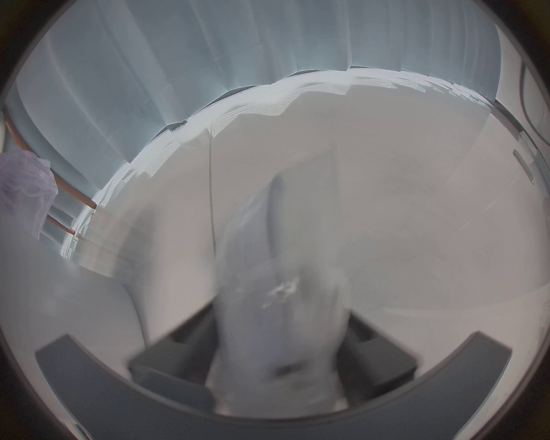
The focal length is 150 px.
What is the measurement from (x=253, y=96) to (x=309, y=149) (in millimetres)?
300

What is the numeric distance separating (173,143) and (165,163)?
0.089m

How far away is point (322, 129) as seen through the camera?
17.9cm

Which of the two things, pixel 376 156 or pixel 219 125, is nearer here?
pixel 376 156

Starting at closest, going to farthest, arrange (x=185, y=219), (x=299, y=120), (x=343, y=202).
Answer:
(x=343, y=202) < (x=185, y=219) < (x=299, y=120)

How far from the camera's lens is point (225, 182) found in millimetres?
170

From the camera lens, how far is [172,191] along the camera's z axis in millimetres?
194

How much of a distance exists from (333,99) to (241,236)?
0.303m

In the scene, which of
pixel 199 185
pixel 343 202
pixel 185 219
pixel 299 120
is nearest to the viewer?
pixel 343 202

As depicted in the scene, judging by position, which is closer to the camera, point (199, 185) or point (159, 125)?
point (199, 185)

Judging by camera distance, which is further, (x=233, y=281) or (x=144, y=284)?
(x=144, y=284)

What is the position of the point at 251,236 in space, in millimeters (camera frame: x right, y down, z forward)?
(-19, 14, 122)

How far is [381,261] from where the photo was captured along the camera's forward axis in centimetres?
9.2

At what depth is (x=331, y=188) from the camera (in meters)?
0.131

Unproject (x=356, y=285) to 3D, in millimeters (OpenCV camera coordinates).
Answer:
(57, 45, 89)

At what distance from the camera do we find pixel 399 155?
0.131 meters

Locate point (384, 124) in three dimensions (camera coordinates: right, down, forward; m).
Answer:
(0.162, -0.139, 0.161)

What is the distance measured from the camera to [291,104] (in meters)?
0.243

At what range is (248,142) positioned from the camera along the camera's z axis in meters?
0.203

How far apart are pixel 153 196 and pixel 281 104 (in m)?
0.297

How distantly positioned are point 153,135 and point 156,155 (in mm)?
61

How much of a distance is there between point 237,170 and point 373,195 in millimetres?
153

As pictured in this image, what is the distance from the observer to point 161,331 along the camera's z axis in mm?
100
